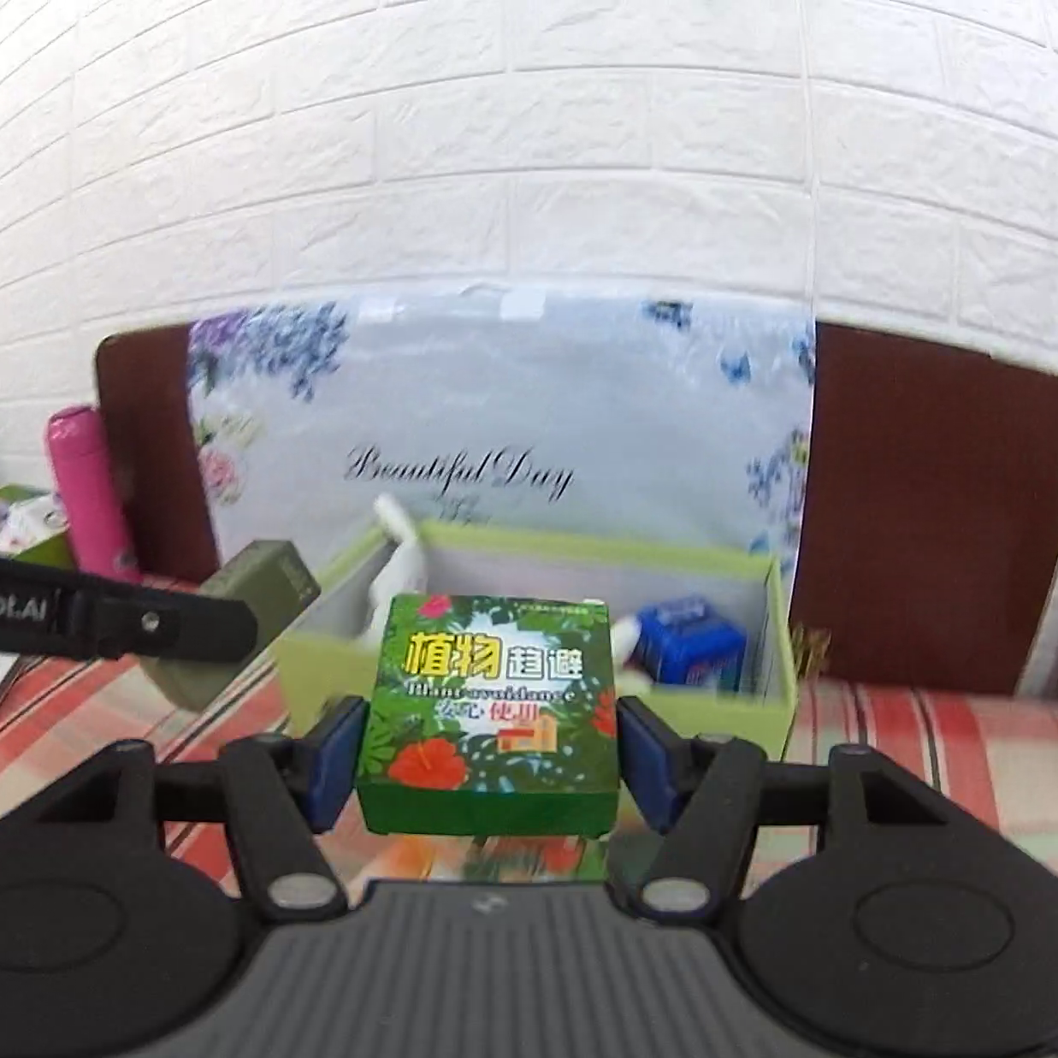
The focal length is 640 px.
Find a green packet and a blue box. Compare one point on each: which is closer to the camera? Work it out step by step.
Green packet: at (487, 735), depth ~ 12.7 cm
Blue box: at (692, 647), depth ~ 36.0 cm
Depths: 12.7 < 36.0
Answer: green packet
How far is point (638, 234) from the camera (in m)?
0.365
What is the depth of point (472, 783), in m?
0.118
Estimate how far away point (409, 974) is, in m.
0.045
